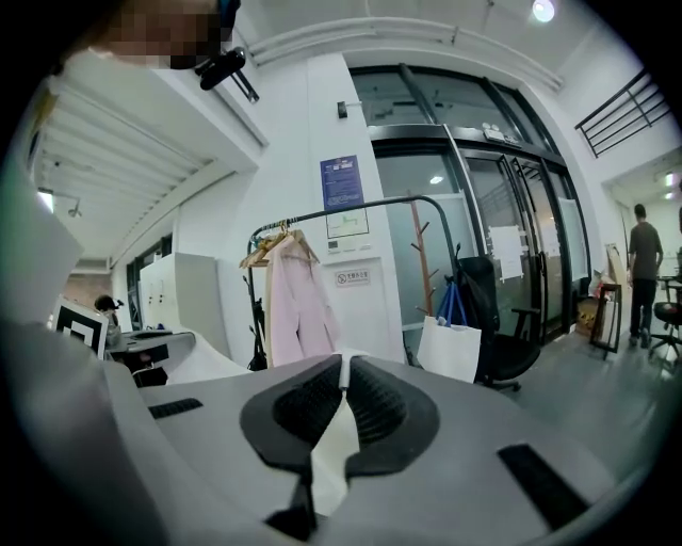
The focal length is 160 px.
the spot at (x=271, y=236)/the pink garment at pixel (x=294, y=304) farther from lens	the spot at (x=271, y=236)
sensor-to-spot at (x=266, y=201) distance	1224 mm
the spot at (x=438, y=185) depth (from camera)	1459 mm
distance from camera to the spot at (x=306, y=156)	1180 mm
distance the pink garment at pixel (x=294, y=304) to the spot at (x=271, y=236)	408 mm
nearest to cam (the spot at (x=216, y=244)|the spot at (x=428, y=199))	the spot at (x=428, y=199)
